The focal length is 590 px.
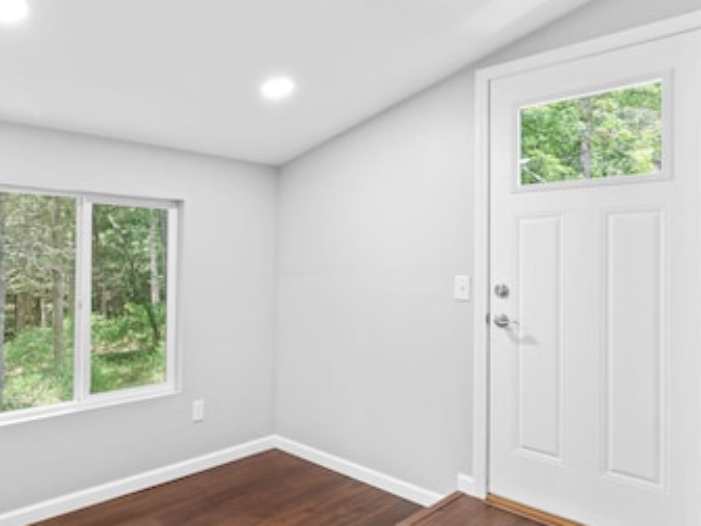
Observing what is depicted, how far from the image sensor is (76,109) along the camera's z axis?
252 centimetres

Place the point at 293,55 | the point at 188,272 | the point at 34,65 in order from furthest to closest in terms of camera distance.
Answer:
1. the point at 188,272
2. the point at 293,55
3. the point at 34,65

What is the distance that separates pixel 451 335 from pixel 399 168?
93 cm

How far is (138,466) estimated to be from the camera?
3093 millimetres

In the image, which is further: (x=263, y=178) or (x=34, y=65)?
(x=263, y=178)

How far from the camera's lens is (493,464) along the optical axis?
3004 millimetres

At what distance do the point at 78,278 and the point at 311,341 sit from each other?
150 centimetres

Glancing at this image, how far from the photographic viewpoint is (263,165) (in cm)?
384

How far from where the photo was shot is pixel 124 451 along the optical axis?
3.02 metres

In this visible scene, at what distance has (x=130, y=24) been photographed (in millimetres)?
2025

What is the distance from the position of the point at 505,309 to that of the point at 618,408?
0.59 metres

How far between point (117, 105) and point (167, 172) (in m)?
0.69

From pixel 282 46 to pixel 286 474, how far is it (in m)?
2.38

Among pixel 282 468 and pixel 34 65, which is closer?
pixel 34 65

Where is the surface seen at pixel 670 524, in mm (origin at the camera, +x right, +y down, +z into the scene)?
(1192, 1005, 2587)

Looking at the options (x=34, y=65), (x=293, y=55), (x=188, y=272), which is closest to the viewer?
(x=34, y=65)

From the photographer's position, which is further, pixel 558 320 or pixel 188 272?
pixel 188 272

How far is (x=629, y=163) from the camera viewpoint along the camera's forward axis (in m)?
2.69

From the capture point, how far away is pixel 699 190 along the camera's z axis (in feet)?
8.31

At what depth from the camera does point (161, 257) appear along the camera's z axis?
10.9 feet

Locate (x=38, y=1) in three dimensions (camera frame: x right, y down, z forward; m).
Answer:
(-1.02, -0.86, 1.78)

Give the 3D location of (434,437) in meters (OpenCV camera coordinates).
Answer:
(0.40, 0.89, 3.20)

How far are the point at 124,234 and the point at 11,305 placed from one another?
732 millimetres
